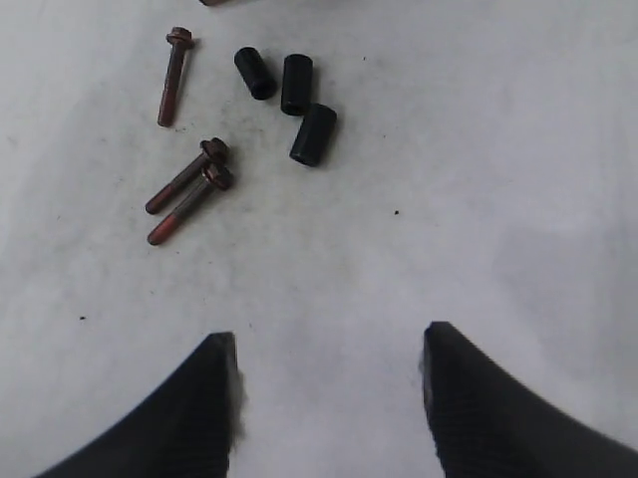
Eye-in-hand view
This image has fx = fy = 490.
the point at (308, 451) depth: 24.3 cm
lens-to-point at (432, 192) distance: 24.8 cm
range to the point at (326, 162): 28.1 cm
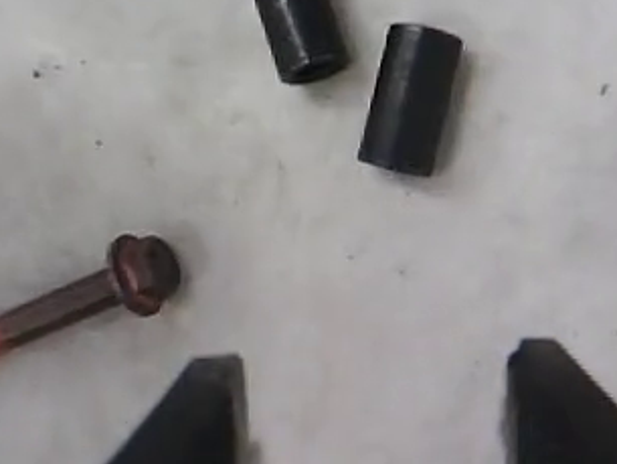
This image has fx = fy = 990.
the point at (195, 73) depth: 24.4 cm
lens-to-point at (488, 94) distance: 22.5 cm
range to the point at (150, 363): 24.4 cm
